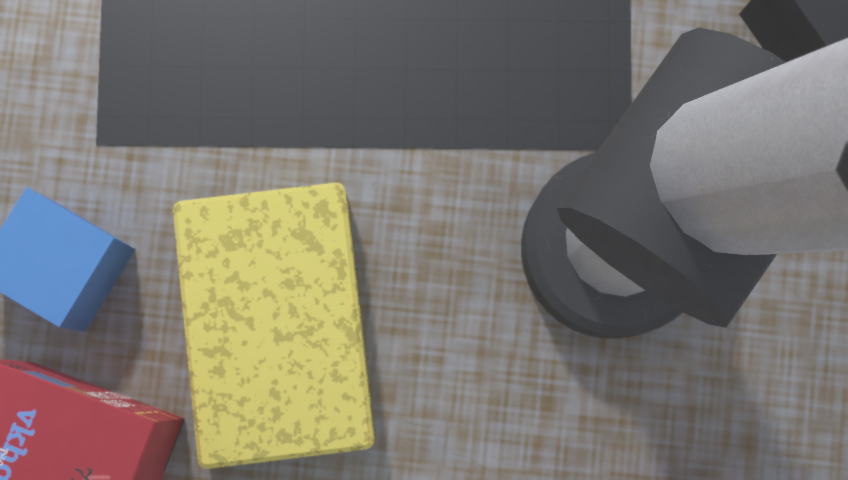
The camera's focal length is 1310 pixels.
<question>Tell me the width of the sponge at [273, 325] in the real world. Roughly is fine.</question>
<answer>Roughly 7 centimeters.</answer>
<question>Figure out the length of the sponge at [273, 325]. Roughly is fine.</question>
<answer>Roughly 11 centimeters.</answer>
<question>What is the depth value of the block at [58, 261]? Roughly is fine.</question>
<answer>Roughly 55 centimeters.</answer>
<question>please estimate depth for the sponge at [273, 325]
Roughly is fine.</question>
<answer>Roughly 56 centimeters.</answer>
